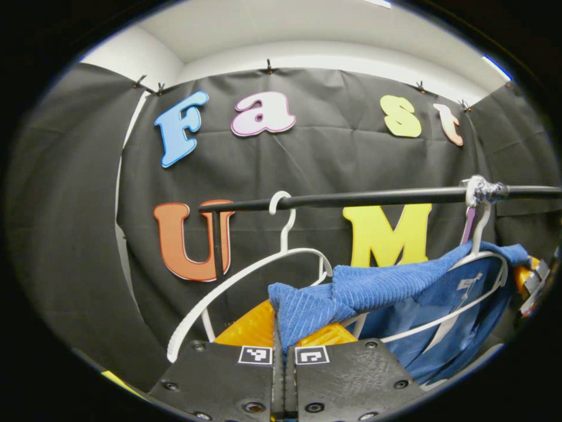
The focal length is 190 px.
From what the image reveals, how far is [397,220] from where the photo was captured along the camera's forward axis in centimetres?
50.0

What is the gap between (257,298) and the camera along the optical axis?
50.9 centimetres

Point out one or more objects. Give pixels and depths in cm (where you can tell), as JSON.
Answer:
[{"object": "empty white hanger", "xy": [240, 278]}, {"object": "blue ribbed garment", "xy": [380, 287]}, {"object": "black rail", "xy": [380, 197], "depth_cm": 16.3}]

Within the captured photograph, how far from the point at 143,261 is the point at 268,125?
2.261 ft

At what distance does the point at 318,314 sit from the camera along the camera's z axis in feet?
0.31

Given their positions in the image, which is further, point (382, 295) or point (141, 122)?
point (141, 122)

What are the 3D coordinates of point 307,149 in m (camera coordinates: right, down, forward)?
(0.078, -0.211, 0.535)

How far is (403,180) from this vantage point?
516 millimetres

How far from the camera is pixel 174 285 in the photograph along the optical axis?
0.54m

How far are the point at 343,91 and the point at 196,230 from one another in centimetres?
76.0

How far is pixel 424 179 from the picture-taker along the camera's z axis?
1.681 feet

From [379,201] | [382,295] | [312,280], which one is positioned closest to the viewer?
[382,295]

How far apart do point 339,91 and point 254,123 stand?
1.172ft

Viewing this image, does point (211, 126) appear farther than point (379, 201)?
Yes

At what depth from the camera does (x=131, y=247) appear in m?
0.52

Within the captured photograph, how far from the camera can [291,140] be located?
0.54 meters

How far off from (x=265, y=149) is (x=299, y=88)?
32.3 cm

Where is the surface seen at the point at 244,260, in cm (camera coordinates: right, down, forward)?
(-10.9, 16.5, 52.7)
